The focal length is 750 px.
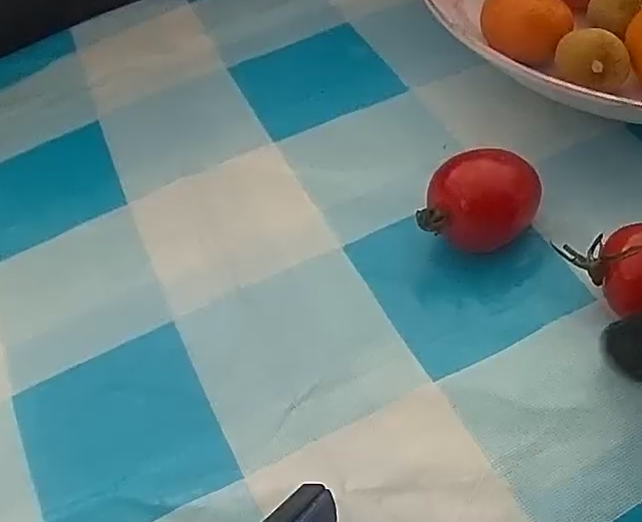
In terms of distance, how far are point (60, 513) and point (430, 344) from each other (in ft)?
0.370

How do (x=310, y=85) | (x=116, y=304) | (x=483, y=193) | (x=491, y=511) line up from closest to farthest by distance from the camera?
(x=491, y=511), (x=483, y=193), (x=116, y=304), (x=310, y=85)

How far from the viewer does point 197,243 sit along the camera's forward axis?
24.1 centimetres

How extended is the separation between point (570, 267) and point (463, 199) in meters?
0.040

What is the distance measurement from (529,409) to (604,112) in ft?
0.333

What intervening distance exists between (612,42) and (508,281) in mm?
94

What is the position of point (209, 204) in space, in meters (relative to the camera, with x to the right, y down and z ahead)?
(-0.038, -0.019, 0.252)

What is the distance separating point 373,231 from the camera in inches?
9.24

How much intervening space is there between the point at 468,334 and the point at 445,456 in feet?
0.126

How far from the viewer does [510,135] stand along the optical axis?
10.07 inches

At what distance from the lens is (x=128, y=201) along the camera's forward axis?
0.259 metres

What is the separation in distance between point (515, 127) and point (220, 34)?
0.140 m

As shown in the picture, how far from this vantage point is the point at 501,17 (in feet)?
0.821

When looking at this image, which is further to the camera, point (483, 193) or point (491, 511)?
point (483, 193)

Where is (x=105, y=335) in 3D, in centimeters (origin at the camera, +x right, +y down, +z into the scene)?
(-6.7, 2.1, 22.2)

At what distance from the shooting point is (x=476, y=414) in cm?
19.0

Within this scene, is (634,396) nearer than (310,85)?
Yes

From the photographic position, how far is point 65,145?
0.936 feet

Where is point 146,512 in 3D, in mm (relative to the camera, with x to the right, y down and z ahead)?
(-47, 63, 183)

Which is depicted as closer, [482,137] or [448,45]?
[482,137]

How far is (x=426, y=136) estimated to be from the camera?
26.0cm

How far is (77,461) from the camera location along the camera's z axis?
19.5 centimetres

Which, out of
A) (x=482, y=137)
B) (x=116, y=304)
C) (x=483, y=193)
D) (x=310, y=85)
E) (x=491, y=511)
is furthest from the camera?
(x=310, y=85)
